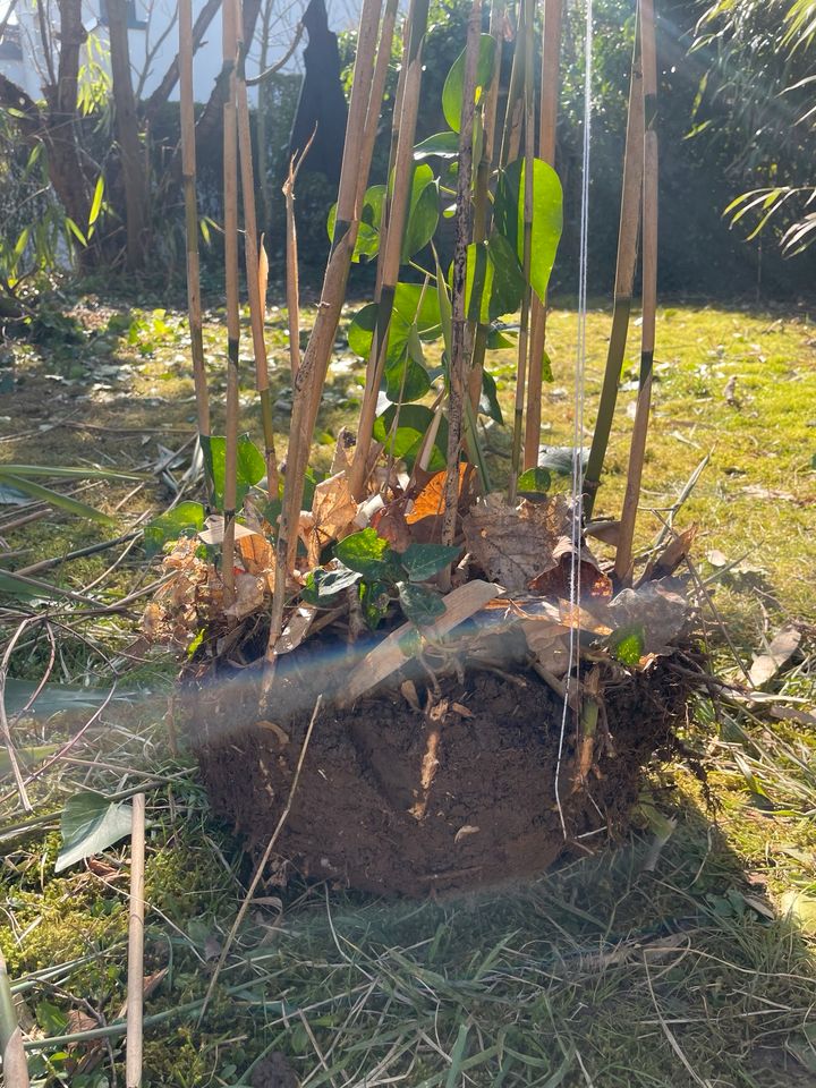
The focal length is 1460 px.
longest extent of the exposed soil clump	343 millimetres.
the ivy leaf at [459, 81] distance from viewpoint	1049 millimetres.
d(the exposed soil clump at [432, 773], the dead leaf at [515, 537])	184 millimetres.
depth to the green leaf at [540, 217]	1020 millimetres.
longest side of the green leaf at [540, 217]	99 millimetres.
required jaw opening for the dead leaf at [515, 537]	71 millimetres.
